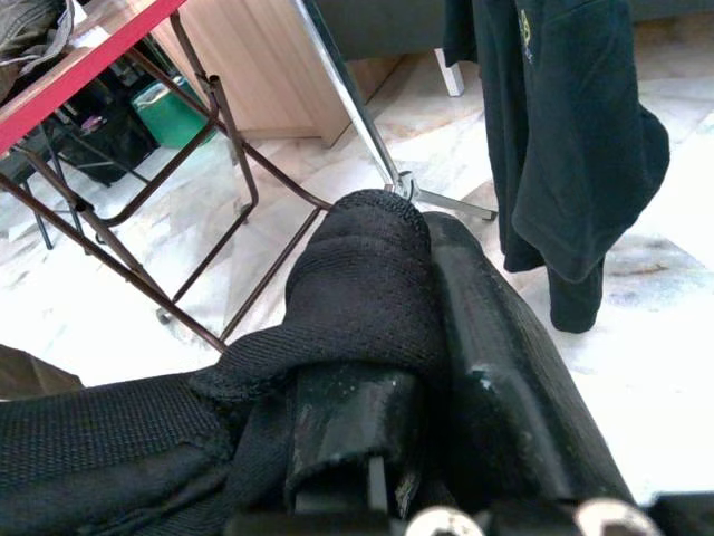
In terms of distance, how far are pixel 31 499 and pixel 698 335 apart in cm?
90.1

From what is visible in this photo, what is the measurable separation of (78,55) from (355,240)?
1.979ft

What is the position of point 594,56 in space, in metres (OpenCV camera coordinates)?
(0.176, -0.144, 0.324)

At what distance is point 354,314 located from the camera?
0.196 feet

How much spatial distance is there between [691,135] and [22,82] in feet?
3.980

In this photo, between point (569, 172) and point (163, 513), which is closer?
point (163, 513)

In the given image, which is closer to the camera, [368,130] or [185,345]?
[368,130]

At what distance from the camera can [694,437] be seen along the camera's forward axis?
25.37 inches

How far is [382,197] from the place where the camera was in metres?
0.086

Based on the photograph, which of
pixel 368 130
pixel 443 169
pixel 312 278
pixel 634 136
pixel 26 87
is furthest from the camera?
pixel 443 169

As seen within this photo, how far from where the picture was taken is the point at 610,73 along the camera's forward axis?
0.330 m

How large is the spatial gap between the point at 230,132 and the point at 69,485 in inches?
41.92

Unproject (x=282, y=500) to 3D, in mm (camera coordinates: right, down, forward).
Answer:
(-11, 38, 69)

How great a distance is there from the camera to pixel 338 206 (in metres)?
0.088

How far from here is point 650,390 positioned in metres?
0.705

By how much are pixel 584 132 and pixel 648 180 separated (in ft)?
0.329

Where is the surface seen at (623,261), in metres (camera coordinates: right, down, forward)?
(0.524, 0.014, 0.860)

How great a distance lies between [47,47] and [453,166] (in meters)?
0.941

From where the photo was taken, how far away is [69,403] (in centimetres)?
8.6

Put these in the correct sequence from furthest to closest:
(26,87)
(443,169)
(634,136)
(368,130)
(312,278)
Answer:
(443,169), (368,130), (26,87), (634,136), (312,278)

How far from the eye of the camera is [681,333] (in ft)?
2.424

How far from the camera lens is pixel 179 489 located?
0.080m
